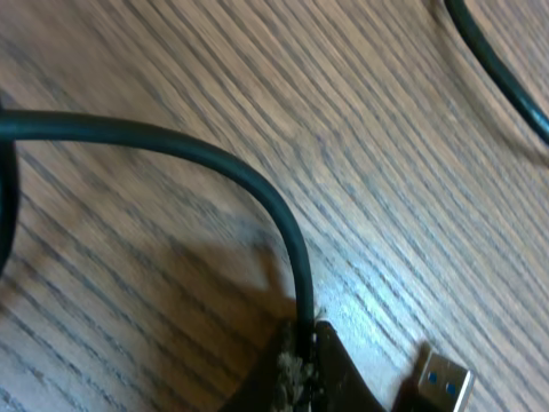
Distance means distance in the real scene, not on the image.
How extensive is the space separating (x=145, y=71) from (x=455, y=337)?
0.12 meters

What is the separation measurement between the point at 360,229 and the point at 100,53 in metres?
0.08

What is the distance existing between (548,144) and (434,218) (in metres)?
0.05

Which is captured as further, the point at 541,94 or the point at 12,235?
the point at 541,94

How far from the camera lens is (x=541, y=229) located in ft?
0.38

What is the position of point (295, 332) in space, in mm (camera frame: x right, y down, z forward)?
(5, 31, 91)

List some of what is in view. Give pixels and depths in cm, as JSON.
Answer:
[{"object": "blue insert", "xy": [450, 387], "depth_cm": 9.8}]

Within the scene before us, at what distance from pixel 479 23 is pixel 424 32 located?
2.1 centimetres

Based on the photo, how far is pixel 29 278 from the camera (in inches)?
3.54

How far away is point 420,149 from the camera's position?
4.32 inches

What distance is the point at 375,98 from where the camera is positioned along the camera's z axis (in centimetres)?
10.7

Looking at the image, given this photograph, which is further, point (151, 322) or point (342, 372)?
point (151, 322)

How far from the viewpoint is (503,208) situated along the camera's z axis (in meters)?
0.11

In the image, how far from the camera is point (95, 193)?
93mm

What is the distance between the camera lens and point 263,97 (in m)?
0.10

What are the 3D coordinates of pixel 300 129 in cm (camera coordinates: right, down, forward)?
(0.7, -2.1, 10.3)

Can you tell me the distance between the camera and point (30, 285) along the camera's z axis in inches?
3.54

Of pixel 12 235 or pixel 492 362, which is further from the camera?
pixel 492 362
